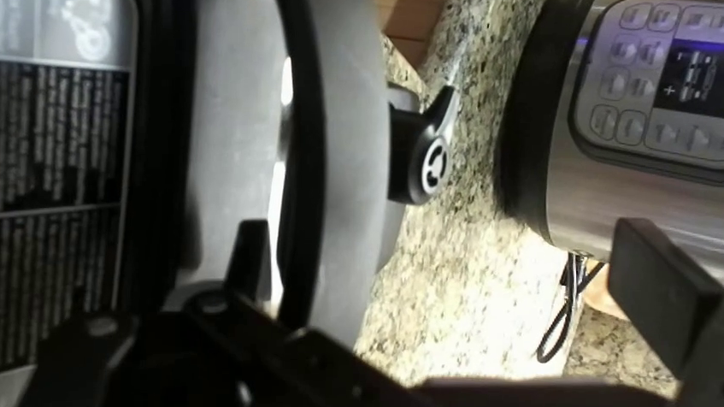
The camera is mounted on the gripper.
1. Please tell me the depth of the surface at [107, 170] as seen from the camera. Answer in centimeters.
13.9cm
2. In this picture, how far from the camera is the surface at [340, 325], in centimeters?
14.1cm
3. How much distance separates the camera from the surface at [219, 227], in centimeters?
15.4cm
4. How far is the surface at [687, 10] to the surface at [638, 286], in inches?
12.4in
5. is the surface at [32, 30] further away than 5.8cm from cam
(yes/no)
yes
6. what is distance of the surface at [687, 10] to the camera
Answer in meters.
0.400m
